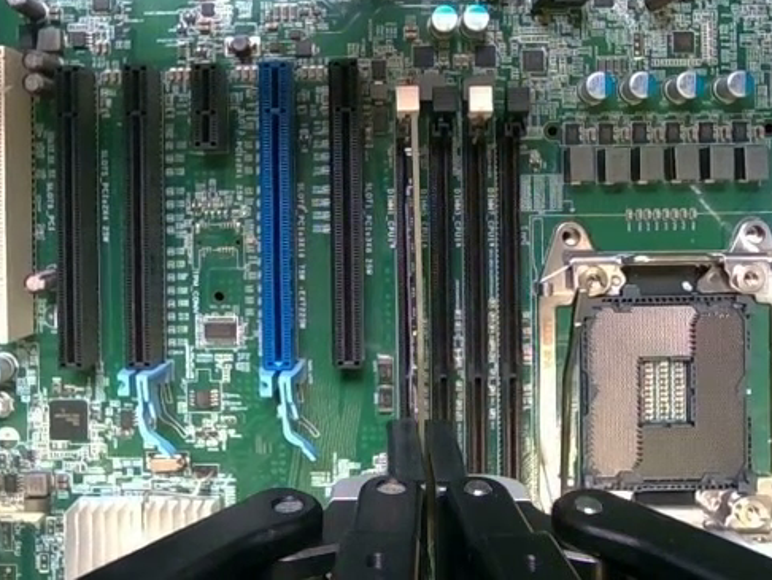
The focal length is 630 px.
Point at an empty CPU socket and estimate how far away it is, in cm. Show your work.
Position in the image: (660, 390)
Endpoints: (663, 297), (665, 488)
Size in the image = √((665 - 663)² + (488 - 297)²) = 191 px
True size ≈ 5.8 cm
Distance from the camera = focal length × true size / size in the image = 630 × 5.8 / 191 = 19.1 cm
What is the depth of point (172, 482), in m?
0.19
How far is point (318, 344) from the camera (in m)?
0.19
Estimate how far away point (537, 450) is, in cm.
18.8
